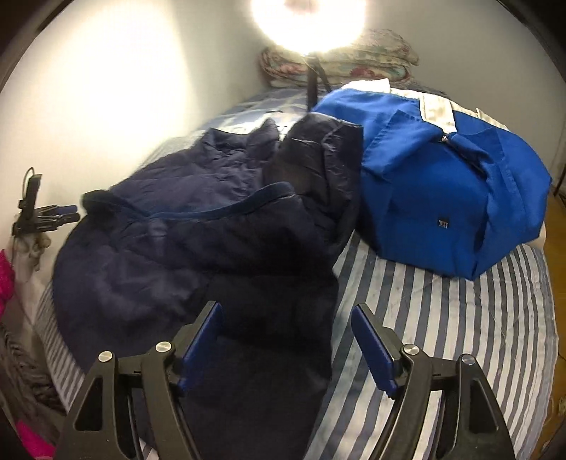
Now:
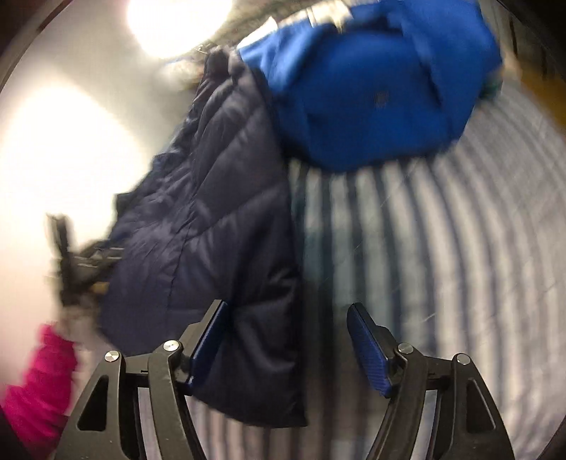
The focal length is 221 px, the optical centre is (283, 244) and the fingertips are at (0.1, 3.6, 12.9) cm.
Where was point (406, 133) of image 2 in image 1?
[442, 256]
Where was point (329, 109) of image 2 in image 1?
[407, 209]
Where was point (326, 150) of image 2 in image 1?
[388, 236]
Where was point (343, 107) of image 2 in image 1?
[416, 214]
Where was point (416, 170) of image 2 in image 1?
[434, 284]
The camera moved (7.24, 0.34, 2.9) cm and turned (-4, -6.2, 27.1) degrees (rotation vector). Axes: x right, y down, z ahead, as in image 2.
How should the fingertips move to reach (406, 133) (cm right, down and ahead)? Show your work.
Same point in image 1: (442, 256)
Lens distortion: too large to triangulate
Depth ~ 12.6 cm
Right of the camera ~ 8.8 cm
Down from the camera ~ -8.0 cm
From the fingertips = (right, down, depth) - fingertips = (8.8, -8.0, 12.6) - (0.1, 3.6, 12.9) = (8.7, -11.6, -0.3) cm
Between the fingers? no
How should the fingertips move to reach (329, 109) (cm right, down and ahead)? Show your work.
Same point in image 1: (407, 209)
Lens distortion: too large to triangulate
Depth ~ 14.0 cm
Right of the camera ~ 3.4 cm
Down from the camera ~ -10.1 cm
From the fingertips = (right, down, depth) - fingertips = (3.4, -10.1, 14.0) - (0.1, 3.6, 12.9) = (3.3, -13.7, 1.1) cm
Between the fingers? no
